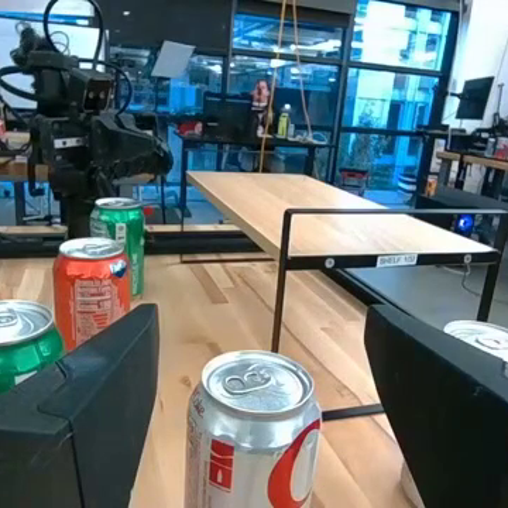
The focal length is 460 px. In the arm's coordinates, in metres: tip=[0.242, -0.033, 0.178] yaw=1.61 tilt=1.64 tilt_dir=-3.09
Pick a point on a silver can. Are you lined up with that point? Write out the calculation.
Silver can: pixel (254, 414)
Spot straight below the gripper: below the image
Gap right in the image ≈ 0.005 m
Gap up in the image ≈ 0.068 m
Image right, in the arm's axes = (cos(yaw), sin(yaw)) = (cos(1.61), sin(1.61)) = (-0.039, 0.999)
Image up, in the arm's axes = (-sin(yaw), cos(yaw)) = (-0.999, -0.039)
Move = gap right × image right + gap up × image up = 0.005 × (-0.039, 0.999) + 0.068 × (-0.999, -0.039) = (-0.068, 0.002) m
New position = tip + move = (0.242, -0.033) + (-0.068, 0.002) = (0.174, -0.031) m
Length of the move = √((-0.068)² + 0.002²) = 0.068 m
Lined up (within 0.02 m)? 0.068 ≥ 0.02, so no
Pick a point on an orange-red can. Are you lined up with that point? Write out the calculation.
Orange-red can: pixel (91, 277)
Spot straight below the gripper: below the image
Gap right in the image ≈ -0.119 m
Gap up in the image ≈ 0.249 m
Image right, in the arm's axes = (cos(yaw), sin(yaw)) = (cos(1.61), sin(1.61)) = (-0.039, 0.999)
Image up, in the arm's axes = (-sin(yaw), cos(yaw)) = (-0.999, -0.039)
Move = gap right × image right + gap up × image up = -0.119 × (-0.039, 0.999) + 0.249 × (-0.999, -0.039) = (-0.244, -0.129) m
New position = tip + move = (0.242, -0.033) + (-0.244, -0.129) = (-0.002, -0.162) m
Length of the move = √((-0.244)² + (-0.129)²) = 0.276 m
Lined up (within 0.02 m)? 0.276 ≥ 0.02, so no
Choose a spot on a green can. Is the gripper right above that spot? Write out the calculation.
Green can: pixel (3, 343)
Spot straight below the gripper: below the image
Gap right in the image ≈ -0.123 m
Gap up in the image ≈ 0.111 m
Image right, in the arm's axes = (cos(yaw), sin(yaw)) = (cos(1.61), sin(1.61)) = (-0.039, 0.999)
Image up, in the arm's axes = (-sin(yaw), cos(yaw)) = (-0.999, -0.039)
Move = gap right × image right + gap up × image up = -0.123 × (-0.039, 0.999) + 0.111 × (-0.999, -0.039) = (-0.106, -0.127) m
New position = tip + move = (0.242, -0.033) + (-0.106, -0.127) = (0.136, -0.160) m
Length of the move = √((-0.106)² + (-0.127)²) = 0.165 m
Lined up (within 0.02 m)? 0.165 ≥ 0.02, so no
